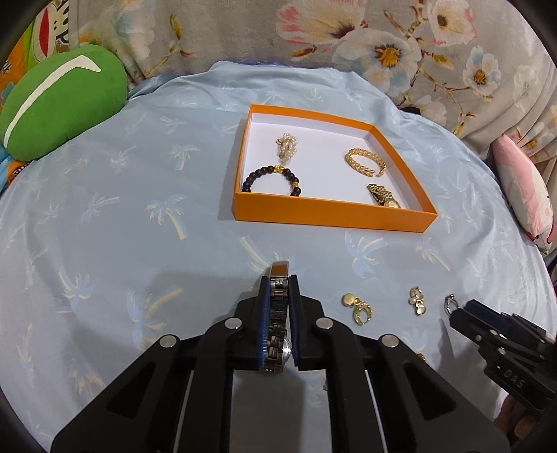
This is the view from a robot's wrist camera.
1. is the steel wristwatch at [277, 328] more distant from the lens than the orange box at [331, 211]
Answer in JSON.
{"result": false}
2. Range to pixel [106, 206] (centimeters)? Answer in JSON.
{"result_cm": 16.2}
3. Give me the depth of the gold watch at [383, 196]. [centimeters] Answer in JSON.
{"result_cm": 21.3}
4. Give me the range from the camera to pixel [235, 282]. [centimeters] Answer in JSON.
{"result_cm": 14.1}
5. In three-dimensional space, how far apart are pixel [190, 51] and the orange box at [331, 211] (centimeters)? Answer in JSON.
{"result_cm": 46.7}
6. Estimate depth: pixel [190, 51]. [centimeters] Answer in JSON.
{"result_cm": 32.5}
